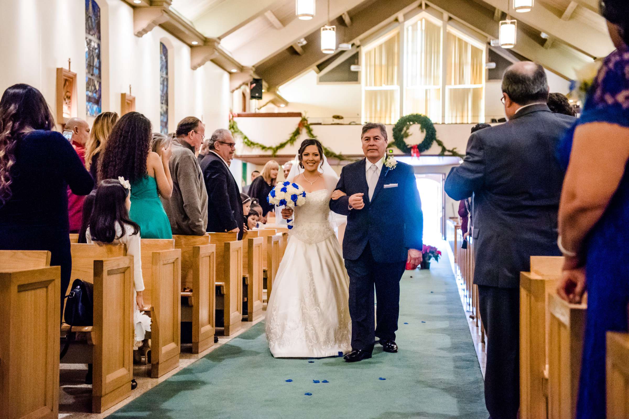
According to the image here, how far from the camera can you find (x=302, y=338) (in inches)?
188

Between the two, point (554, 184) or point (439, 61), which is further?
point (439, 61)

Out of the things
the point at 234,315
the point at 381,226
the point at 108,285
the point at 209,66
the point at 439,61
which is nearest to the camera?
the point at 108,285

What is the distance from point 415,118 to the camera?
60.6 feet

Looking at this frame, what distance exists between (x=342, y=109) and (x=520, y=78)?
20.7 meters

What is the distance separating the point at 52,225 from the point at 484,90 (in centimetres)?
2112

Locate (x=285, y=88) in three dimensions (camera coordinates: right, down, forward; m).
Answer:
(-1.08, -4.43, 23.31)

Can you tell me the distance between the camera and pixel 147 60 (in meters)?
12.0

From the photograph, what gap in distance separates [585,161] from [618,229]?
0.54 ft

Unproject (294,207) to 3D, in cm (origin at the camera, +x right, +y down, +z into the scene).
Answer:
(-16, -2, 511)

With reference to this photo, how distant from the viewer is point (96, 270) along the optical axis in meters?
3.30

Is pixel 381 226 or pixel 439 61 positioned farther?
pixel 439 61

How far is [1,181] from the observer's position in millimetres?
3002

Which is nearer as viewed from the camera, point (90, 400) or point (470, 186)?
point (470, 186)

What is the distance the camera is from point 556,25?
16.5 metres

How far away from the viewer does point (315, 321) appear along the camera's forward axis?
15.9 ft

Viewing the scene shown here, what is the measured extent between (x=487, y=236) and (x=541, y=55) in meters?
19.2

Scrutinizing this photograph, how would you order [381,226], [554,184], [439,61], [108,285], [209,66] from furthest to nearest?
1. [439,61]
2. [209,66]
3. [381,226]
4. [108,285]
5. [554,184]

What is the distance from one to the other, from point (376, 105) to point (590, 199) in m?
21.8

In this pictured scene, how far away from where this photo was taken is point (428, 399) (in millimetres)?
3646

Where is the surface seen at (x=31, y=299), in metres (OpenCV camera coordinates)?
(-1.23, 0.39, 2.77)

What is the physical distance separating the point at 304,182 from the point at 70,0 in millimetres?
5620

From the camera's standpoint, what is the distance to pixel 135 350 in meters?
4.52
